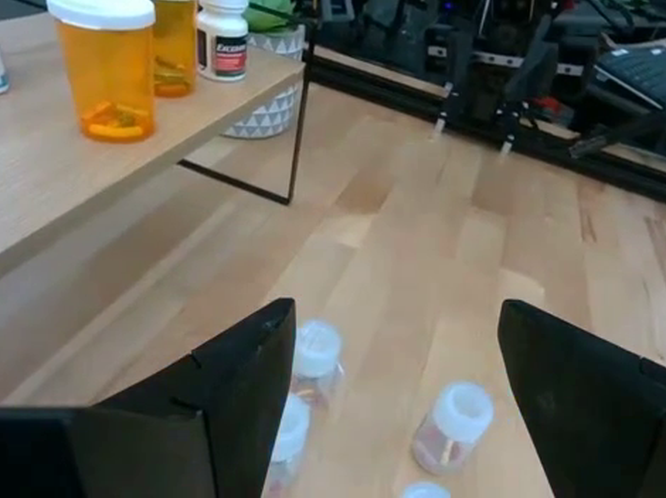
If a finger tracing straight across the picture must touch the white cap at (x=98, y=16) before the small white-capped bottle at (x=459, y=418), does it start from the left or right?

left

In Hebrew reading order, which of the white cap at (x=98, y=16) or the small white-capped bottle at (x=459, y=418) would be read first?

the small white-capped bottle

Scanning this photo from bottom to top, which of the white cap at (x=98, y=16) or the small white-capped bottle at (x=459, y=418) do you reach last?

the white cap

